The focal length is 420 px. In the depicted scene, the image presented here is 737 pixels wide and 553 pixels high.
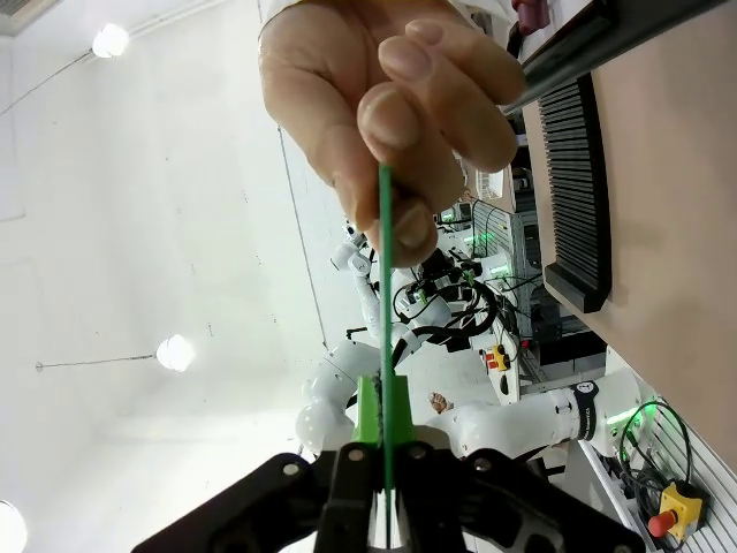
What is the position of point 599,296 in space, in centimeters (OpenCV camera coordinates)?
(33.9, 1.7, 54.9)

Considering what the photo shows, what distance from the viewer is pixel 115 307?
5052 millimetres

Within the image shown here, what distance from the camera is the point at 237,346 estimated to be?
18.765 ft

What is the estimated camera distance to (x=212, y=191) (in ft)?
16.46

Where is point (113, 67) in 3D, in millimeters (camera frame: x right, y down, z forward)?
(-3449, -2917, 4236)

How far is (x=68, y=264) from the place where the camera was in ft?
14.03

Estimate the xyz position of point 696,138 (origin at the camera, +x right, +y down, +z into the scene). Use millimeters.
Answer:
(309, -139, 287)

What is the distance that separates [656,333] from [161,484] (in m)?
4.60

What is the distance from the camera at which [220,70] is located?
14.818 ft

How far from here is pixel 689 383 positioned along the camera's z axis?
0.35 metres

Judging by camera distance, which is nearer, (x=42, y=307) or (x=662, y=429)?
(x=662, y=429)

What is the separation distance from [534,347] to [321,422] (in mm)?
1657

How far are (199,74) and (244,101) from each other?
74.2cm

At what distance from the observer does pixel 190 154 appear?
4.83m

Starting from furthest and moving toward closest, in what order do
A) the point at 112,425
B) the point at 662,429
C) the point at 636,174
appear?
the point at 112,425 > the point at 662,429 > the point at 636,174

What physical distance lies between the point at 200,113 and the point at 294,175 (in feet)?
4.90

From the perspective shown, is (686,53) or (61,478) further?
(61,478)

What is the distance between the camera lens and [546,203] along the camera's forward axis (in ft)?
2.53

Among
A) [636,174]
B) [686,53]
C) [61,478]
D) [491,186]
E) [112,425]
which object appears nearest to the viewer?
[686,53]

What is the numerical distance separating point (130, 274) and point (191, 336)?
126.9 centimetres

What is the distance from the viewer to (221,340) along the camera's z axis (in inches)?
222.74

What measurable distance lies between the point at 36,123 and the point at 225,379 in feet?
14.31

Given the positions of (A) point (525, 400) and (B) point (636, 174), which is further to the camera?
(A) point (525, 400)
